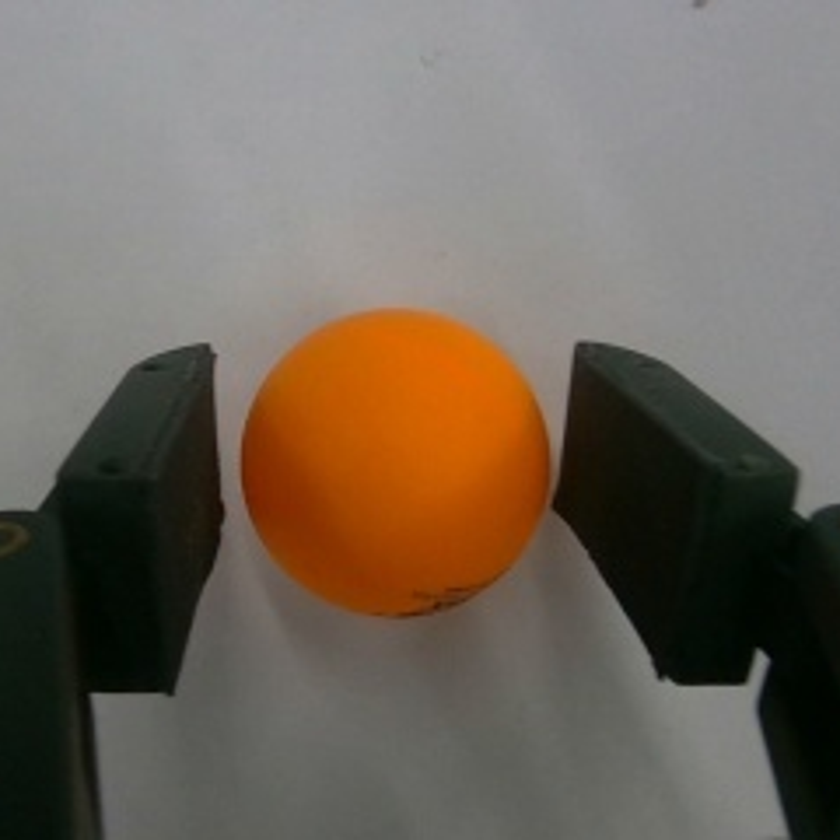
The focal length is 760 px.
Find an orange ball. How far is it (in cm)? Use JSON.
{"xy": [393, 439], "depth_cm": 8.8}
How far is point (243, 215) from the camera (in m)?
0.13
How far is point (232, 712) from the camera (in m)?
0.12
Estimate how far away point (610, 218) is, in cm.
12.6
